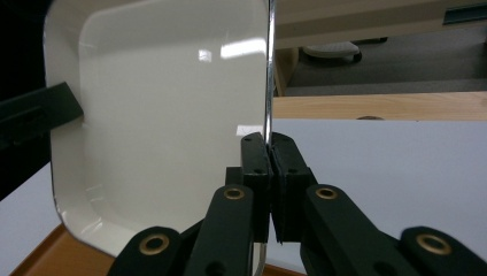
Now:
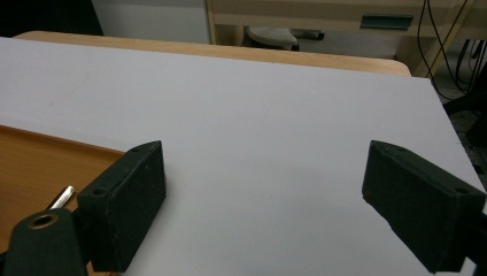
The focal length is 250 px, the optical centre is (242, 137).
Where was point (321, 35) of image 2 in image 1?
[384, 38]
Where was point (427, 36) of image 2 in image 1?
out of view
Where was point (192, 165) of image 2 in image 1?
out of view
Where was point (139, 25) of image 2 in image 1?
hidden
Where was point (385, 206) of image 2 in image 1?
on the gripper
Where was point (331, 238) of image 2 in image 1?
out of view
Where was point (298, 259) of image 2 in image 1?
out of view
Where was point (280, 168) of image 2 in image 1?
out of view
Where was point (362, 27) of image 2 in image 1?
[445, 23]
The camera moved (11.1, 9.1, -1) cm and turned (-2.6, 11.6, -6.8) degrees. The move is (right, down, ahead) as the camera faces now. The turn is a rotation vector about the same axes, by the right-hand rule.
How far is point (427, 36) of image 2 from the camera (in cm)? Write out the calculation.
Same point in image 1: out of view, so can't triangulate
Depth by eye: about 111.2 cm
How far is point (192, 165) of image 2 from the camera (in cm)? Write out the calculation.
Same point in image 1: out of view, so can't triangulate
Depth by eye: about 21.7 cm
